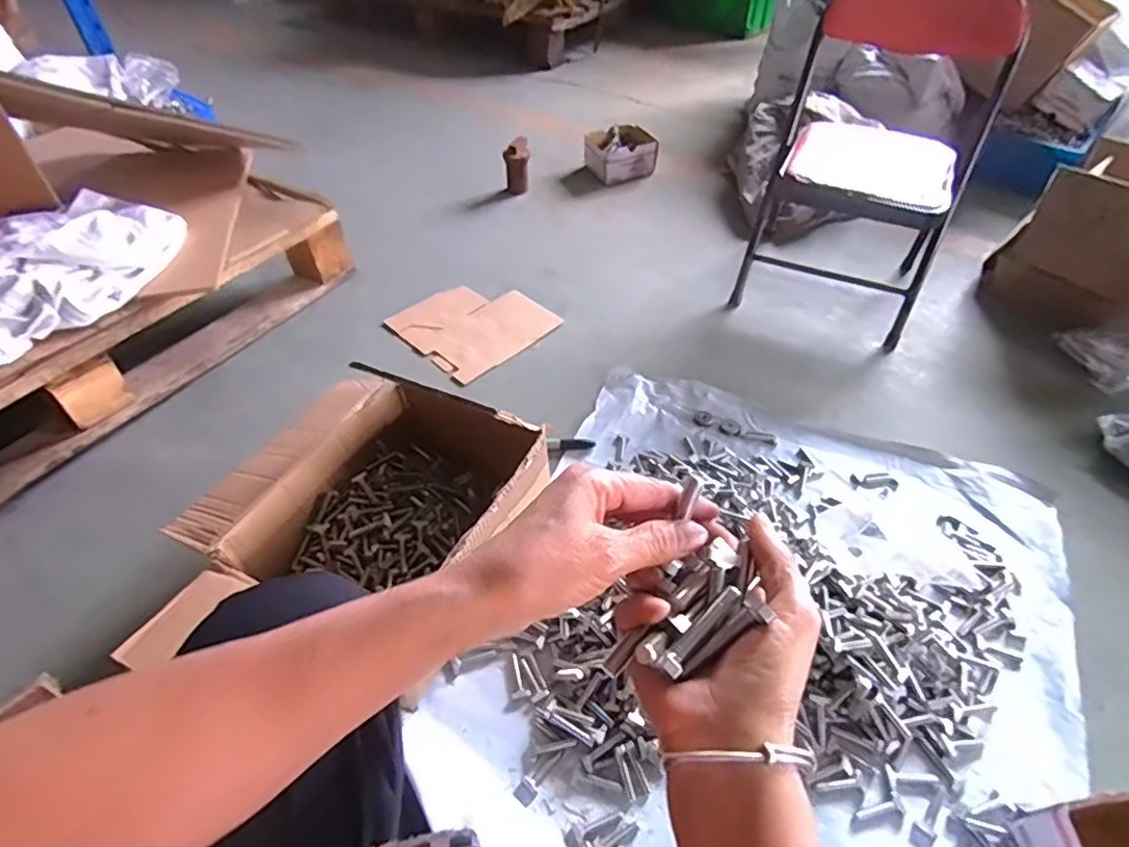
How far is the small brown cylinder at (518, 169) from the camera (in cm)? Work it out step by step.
Edge pixels: (518, 135), (518, 195)
Physical span ≈ 15.5 cm
Apparent span = 195 − 135 = 60 px
Focal length ≈ 610 px
Distance from the camera = focal length × physical span / apparent span = 610 × 15.5 / 60 = 157.6 cm
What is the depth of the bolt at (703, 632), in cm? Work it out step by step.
Edge pixels: (736, 588), (664, 673)
Physical span ≈ 5.1 cm
Apparent span = √((736 − 664)² + (673 − 588)²) = 111 px
Distance from the camera = focal length × physical span / apparent span = 610 × 5.1 / 111 = 28.0 cm
